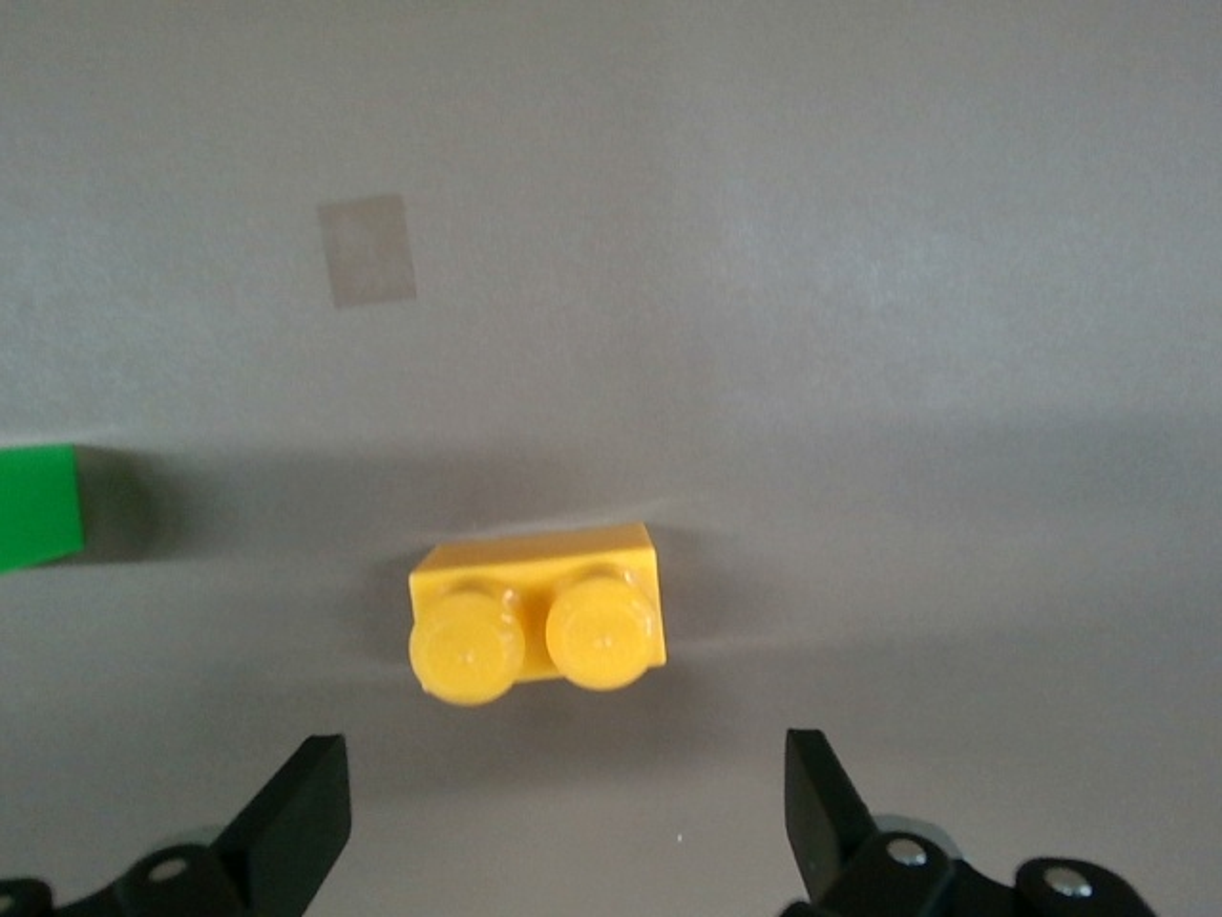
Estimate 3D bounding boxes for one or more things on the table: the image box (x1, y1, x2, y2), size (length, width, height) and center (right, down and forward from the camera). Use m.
- yellow toy brick: [409, 523, 666, 705], [0.061, 0.032, 0.052], [-0.019, 0.038, 0.196] m

